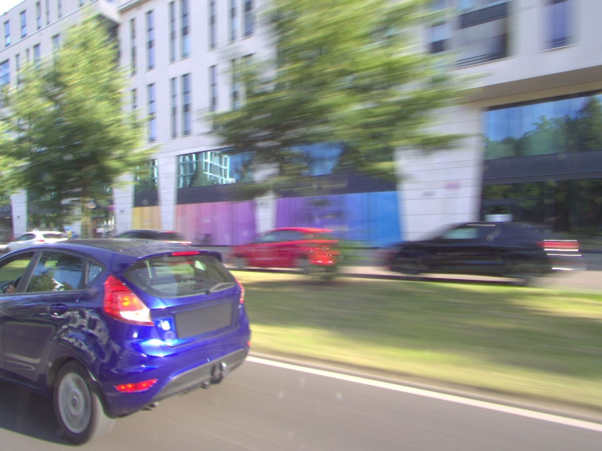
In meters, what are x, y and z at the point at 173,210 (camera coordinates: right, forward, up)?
(-10.10, 30.10, 1.17)

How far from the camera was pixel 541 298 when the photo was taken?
7451 millimetres

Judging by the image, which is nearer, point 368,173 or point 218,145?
point 368,173

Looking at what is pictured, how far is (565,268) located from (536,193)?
37.2 ft

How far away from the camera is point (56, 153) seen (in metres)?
12.7

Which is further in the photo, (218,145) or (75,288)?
(218,145)

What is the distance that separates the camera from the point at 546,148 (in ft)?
60.5

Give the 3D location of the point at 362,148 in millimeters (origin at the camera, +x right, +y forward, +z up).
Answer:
(1412, 8947, 1692)

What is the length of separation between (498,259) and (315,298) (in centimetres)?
461

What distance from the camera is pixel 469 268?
9.54m

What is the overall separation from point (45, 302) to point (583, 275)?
1364 cm

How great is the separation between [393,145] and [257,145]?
121 inches

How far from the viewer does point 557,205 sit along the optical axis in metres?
18.2

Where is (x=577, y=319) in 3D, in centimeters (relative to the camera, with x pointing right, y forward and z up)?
(429, 616, -141)

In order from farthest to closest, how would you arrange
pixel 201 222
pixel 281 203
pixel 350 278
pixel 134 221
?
1. pixel 134 221
2. pixel 201 222
3. pixel 281 203
4. pixel 350 278

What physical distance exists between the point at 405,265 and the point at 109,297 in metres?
8.38

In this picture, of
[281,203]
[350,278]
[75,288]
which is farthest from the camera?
[281,203]

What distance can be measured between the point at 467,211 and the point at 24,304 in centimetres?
1986

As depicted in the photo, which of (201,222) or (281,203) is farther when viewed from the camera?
(201,222)

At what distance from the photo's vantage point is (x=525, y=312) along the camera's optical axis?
6534 millimetres

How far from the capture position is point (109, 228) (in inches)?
1356

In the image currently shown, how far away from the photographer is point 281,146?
8.56 m

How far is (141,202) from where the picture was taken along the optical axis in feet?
106
